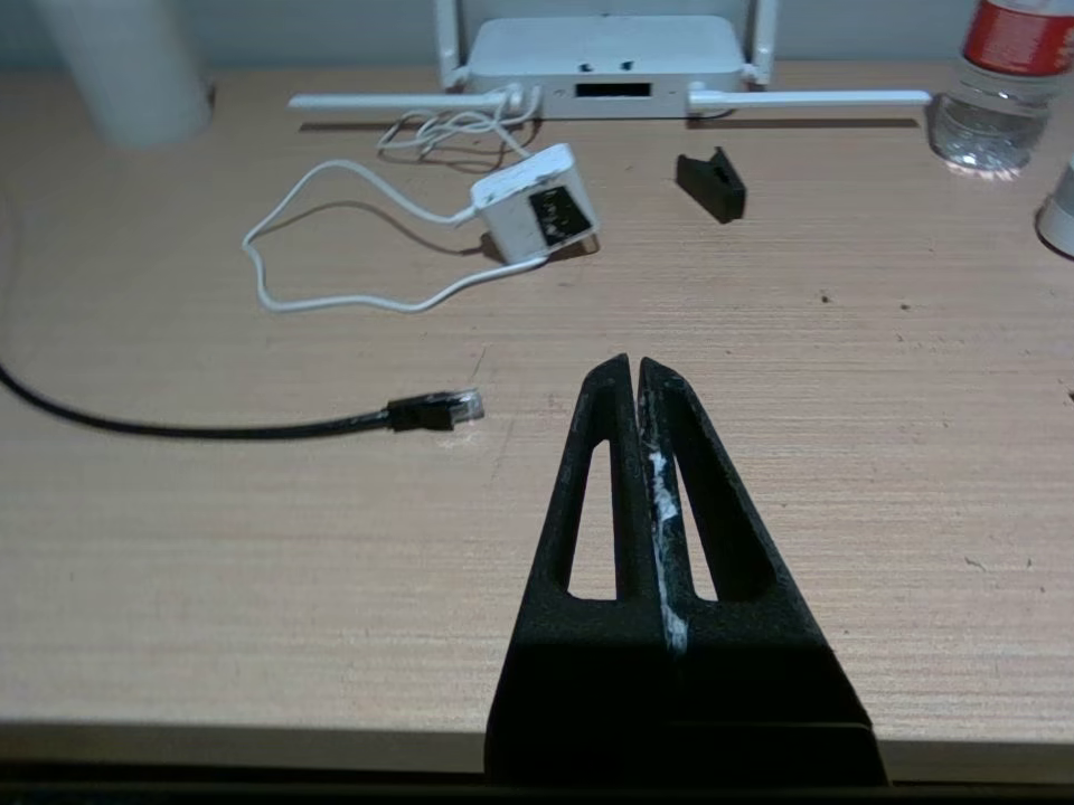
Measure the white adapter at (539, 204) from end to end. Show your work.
Actual size ≈ 5.7 cm
Edge pixels: (487, 229), (583, 185)
Apparent size = √((583 - 487)² + (229 - 185)²) = 106 px
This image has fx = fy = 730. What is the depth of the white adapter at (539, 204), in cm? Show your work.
Depth = focal length × actual size / apparent size = 730 × 5.7 / 106 = 39.3 cm
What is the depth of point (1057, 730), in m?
0.225
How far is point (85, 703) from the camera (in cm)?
23.6
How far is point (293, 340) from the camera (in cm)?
36.3
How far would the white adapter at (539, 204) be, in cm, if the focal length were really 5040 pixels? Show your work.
Depth = focal length × actual size / apparent size = 5040 × 5.7 / 106 = 271.0 cm
